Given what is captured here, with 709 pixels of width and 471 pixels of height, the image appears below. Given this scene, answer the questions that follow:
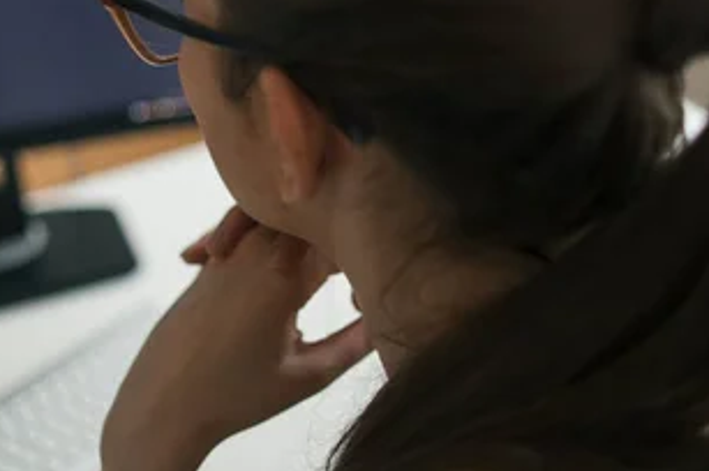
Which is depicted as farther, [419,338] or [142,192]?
[142,192]

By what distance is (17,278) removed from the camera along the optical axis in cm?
100

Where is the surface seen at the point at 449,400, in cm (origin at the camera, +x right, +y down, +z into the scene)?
(4, 7, 51)

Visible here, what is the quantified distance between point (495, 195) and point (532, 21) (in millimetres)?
96

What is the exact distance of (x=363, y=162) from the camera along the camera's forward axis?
0.55 m

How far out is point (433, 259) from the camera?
58cm

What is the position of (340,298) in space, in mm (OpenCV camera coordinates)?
(-13, 56, 985)

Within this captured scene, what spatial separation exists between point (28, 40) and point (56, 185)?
399mm

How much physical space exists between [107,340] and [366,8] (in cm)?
55

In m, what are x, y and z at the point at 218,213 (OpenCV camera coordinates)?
(-0.14, -0.02, 1.11)

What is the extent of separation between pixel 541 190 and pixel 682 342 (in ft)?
0.28

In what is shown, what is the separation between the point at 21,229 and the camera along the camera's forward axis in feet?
3.41

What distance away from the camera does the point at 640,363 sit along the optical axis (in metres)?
0.48

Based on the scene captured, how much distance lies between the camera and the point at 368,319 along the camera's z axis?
0.64 metres

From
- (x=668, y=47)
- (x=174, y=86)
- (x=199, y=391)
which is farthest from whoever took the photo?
(x=174, y=86)

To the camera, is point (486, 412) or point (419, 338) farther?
point (419, 338)

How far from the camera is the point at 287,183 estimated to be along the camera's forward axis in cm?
58

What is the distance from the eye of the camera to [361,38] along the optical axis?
46cm

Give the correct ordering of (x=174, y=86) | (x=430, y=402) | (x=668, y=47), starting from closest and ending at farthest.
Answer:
(x=668, y=47)
(x=430, y=402)
(x=174, y=86)

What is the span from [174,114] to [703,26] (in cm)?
67

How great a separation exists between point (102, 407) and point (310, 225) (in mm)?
313

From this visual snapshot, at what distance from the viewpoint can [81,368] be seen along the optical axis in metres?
0.89

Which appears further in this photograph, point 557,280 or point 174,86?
point 174,86
